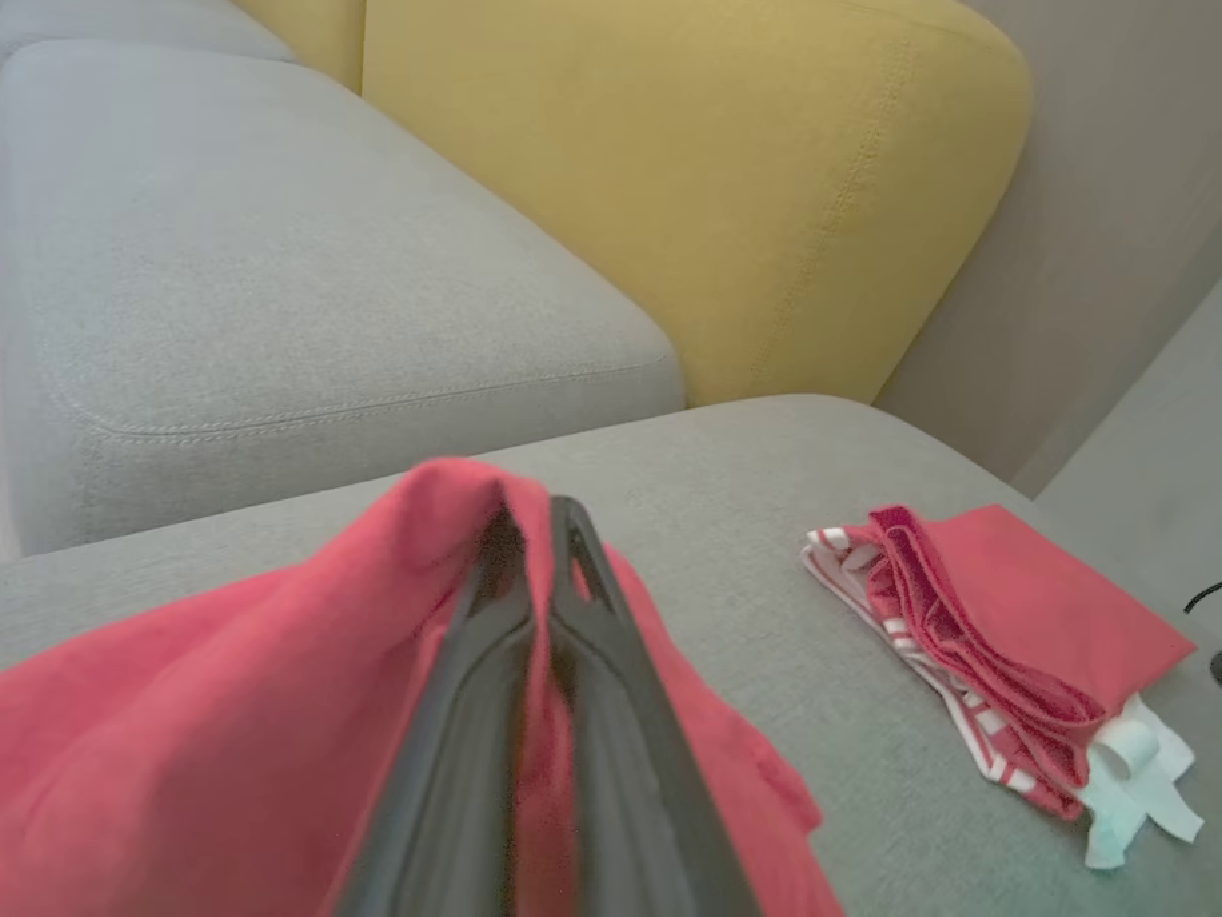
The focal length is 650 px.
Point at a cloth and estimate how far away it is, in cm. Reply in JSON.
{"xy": [1038, 648], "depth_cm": 30.0}
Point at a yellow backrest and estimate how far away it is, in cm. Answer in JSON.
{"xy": [742, 118], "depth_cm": 62.2}
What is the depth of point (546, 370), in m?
0.556
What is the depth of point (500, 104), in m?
0.924
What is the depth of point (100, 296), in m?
0.462
